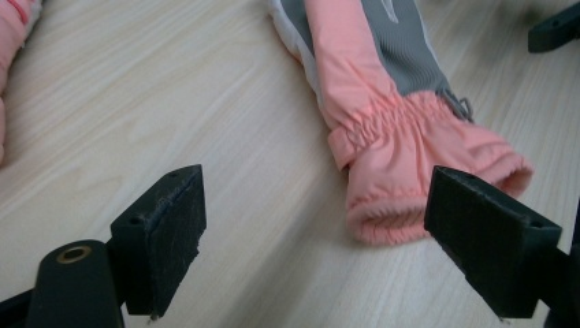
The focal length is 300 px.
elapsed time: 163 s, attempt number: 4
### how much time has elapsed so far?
163 s

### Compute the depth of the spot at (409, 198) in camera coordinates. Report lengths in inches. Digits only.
5.3

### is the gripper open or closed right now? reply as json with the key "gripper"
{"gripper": "open"}

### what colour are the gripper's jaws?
black

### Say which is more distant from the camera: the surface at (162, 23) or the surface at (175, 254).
surface at (162, 23)

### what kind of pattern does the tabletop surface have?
light wood grain

